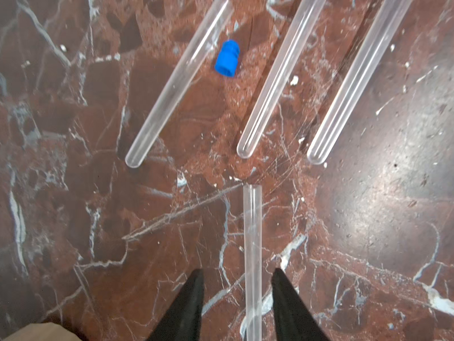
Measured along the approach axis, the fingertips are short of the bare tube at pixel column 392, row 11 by 3.7 in.
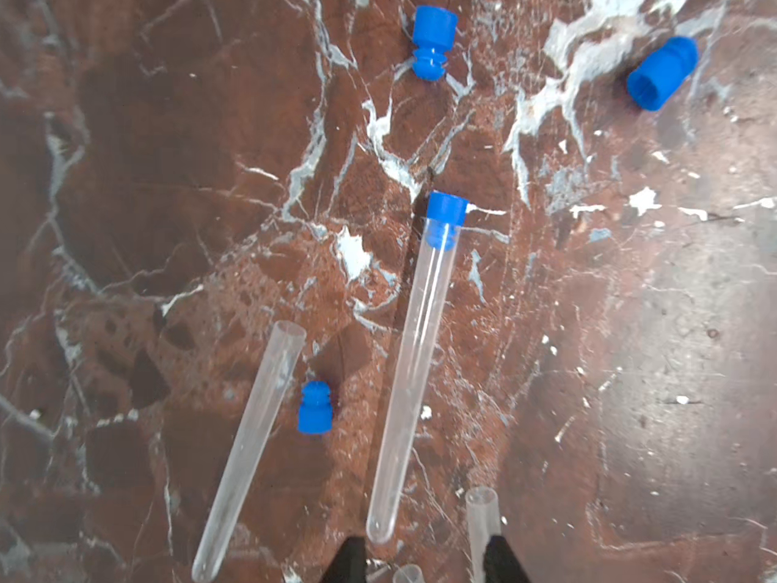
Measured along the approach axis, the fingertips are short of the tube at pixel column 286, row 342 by 4.1 in.
